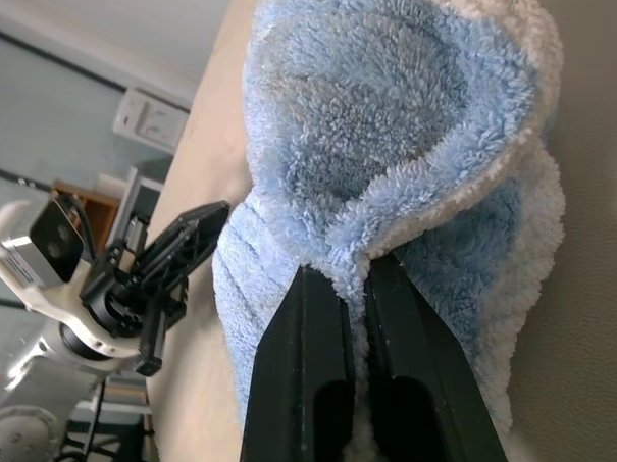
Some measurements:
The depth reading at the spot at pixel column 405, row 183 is 7.8 centimetres.
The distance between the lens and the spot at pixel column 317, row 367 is 6.1 centimetres.
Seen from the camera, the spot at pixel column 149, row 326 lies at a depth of 24.1 centimetres.
